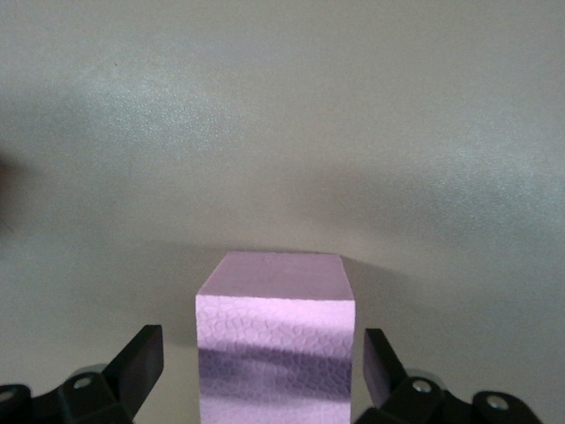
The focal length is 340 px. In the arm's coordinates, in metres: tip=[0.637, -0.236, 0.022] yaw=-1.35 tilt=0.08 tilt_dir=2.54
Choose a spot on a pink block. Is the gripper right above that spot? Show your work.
Pink block: pixel (274, 340)
Where the gripper would land: (263, 345)
Offset right in the image ≈ 0.009 m
Offset up in the image ≈ 0.021 m
Image right, in the arm's axes = (cos(yaw), sin(yaw)) = (cos(-1.35), sin(-1.35)) = (0.219, -0.976)
Image up, in the arm's axes = (-sin(yaw), cos(yaw)) = (0.976, 0.219)
Move = offset right × image right + offset up × image up = 0.009 × (0.219, -0.976) + 0.021 × (0.976, 0.219) = (0.022, -0.004) m
New position = tip + move = (0.637, -0.236) + (0.022, -0.004) = (0.659, -0.240) m
Distance to move = √(0.022² + (-0.004)²) = 0.022 m
Lined up (within 0.02 m)? 0.022 ≥ 0.02, so no
